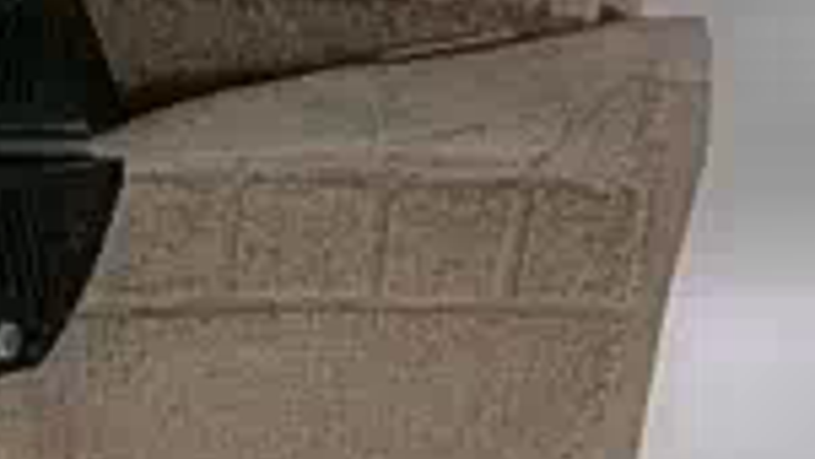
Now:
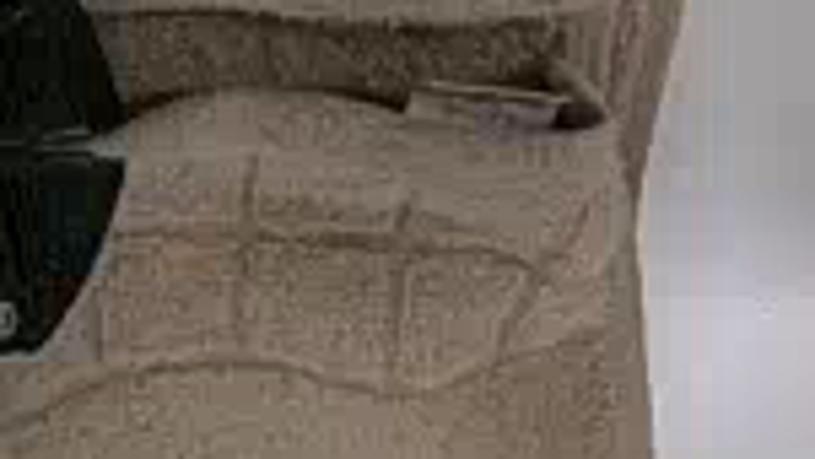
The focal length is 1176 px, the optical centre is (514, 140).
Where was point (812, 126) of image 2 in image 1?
[802, 128]
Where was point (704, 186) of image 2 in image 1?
hidden
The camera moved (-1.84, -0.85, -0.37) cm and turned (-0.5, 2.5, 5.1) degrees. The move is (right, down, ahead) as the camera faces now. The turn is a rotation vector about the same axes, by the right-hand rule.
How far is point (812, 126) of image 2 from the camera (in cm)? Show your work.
Same point in image 1: (802, 128)
Lens distortion: small
Corrected for the turn = (802, 128) rotated by (0.5, -2.5, -5.1) degrees = (746, 95)
Parallax in x = 746 - 812 = -66 px
Pixels from centre = 746 - 514 = 232 px
Depth = (focal length * move right - pixels from centre * move ahead) / parallax = (1176 * (-1.84) - 232 * (-0.37)) / (-66) = (-2163.84 - (-85.84)) / (-66) = -2078 / (-66) = 31.5 cm
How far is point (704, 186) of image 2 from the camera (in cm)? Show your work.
Same point in image 1: hidden, so can't triangulate
Estimated depth: about 31.2 cm
